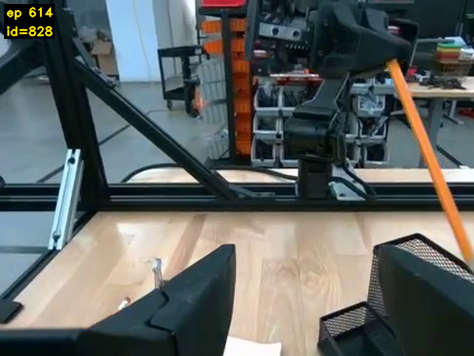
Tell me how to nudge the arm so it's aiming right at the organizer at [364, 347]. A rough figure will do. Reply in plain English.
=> Move the gripper 7 cm to the right and 19 cm down.
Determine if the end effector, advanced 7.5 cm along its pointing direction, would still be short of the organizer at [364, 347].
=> yes
